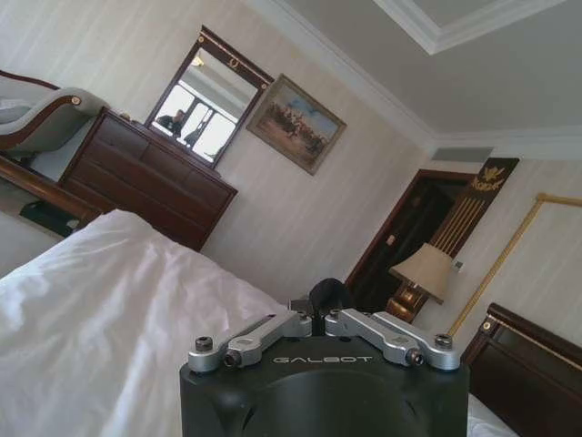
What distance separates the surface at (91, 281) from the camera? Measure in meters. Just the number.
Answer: 0.76
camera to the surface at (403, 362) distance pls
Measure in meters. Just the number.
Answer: 0.12
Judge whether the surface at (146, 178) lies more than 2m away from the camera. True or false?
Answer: True.
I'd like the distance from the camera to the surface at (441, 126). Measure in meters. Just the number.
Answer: 3.48
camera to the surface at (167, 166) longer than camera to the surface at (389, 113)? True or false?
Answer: False.
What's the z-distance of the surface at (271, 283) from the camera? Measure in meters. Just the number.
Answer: 3.58
